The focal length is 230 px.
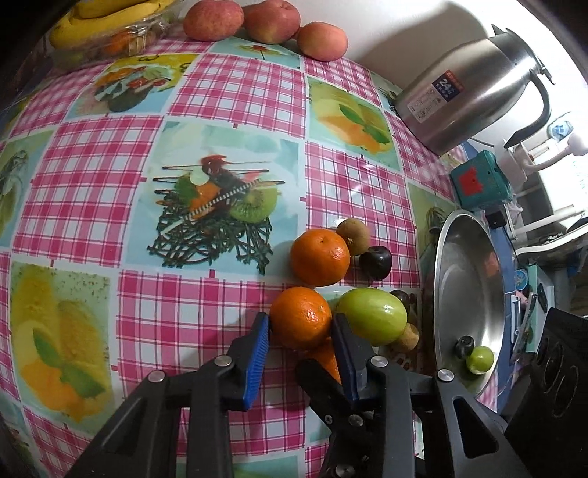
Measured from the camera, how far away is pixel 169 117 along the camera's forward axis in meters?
0.136

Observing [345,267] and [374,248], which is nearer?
[345,267]

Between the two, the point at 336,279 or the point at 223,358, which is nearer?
the point at 223,358

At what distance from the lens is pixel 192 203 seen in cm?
13.5

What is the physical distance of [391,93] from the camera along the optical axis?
0.956ft

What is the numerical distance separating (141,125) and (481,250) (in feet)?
1.401

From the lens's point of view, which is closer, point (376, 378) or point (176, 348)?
point (376, 378)

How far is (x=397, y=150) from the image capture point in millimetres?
235

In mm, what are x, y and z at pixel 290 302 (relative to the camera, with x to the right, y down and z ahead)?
(-4, 23, 118)

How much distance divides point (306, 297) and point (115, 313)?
0.118 metres

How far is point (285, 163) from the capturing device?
0.552ft

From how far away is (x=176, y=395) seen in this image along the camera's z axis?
6.3 cm

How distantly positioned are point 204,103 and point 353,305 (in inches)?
7.87

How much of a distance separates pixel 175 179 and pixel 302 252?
3.98 inches

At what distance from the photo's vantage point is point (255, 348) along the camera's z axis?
0.090 metres

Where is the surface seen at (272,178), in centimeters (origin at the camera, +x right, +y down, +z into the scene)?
(-1.9, -6.0, 16.0)

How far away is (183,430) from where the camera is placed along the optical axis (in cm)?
9.8

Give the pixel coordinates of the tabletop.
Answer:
[92,176]
